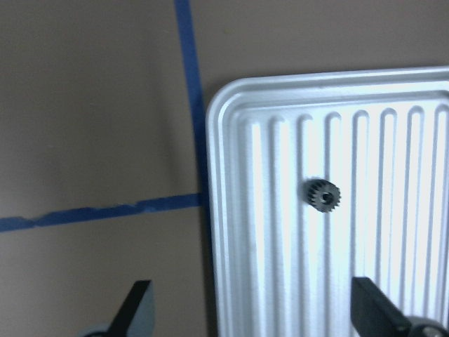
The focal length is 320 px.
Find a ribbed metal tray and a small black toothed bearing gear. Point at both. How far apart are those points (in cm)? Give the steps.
Ribbed metal tray: at (365, 131), depth ≈ 23.1 cm
Small black toothed bearing gear: at (323, 193), depth ≈ 22.4 cm
Offset in the image plane ≈ 5.4 cm
Depth offset = 23.1 − 22.4 = 0.7 cm
Straight-line distance = √(offset in the image plane² + depth offset²) = √(5.4² + 0.7²) = 5.4 cm
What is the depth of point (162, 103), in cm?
22.1
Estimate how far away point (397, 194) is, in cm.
24.0
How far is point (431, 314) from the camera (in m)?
0.26
